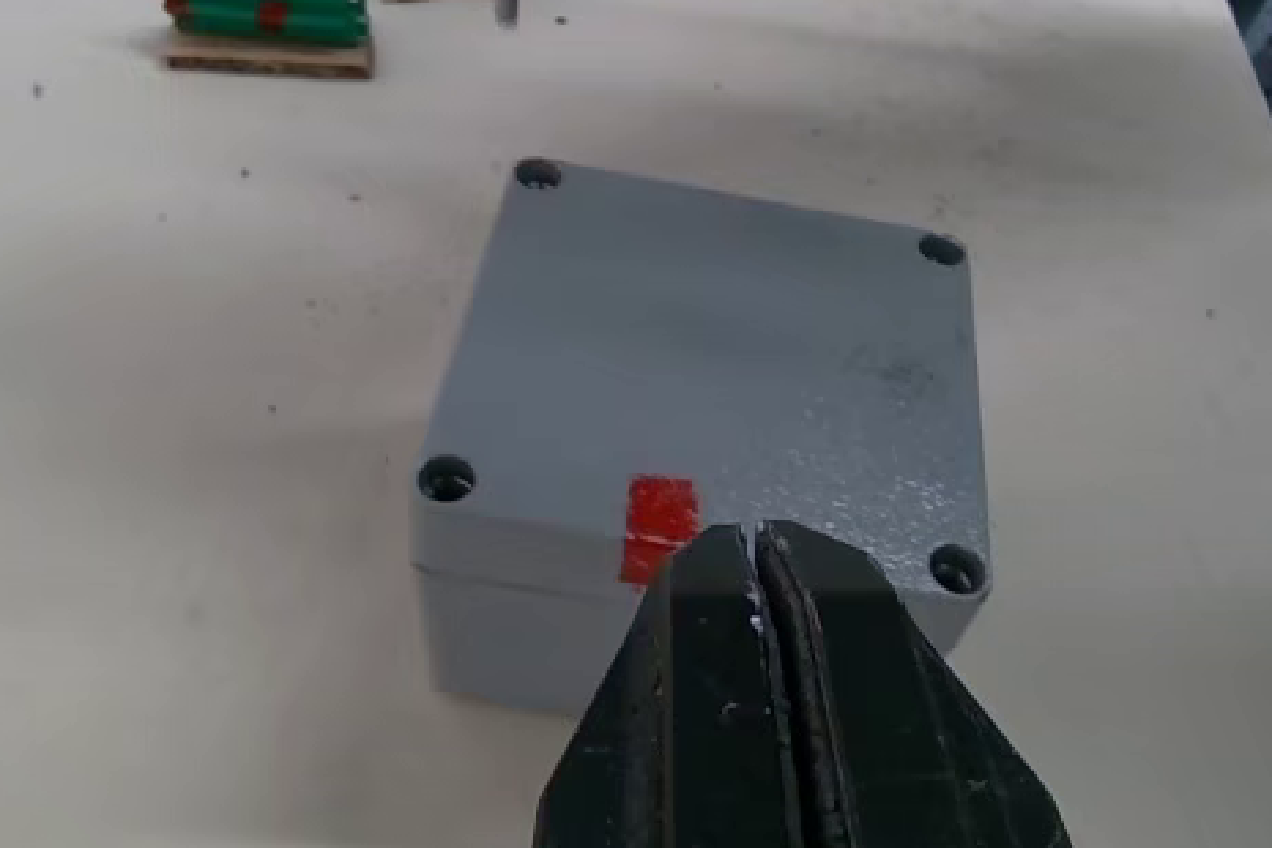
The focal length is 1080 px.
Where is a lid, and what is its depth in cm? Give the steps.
Pixel: (715, 351)
Opposite edges: (449, 367), (978, 406)
Size in the image = √((978 − 449)² + (406 − 367)²) = 530 px
Actual size ≈ 7.6 cm
Depth = focal length × actual size ÷ size in the image = 1080 × 7.6 ÷ 530 = 15.5 cm
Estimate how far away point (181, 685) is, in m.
0.169
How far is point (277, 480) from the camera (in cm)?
19.4
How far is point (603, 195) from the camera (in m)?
0.174
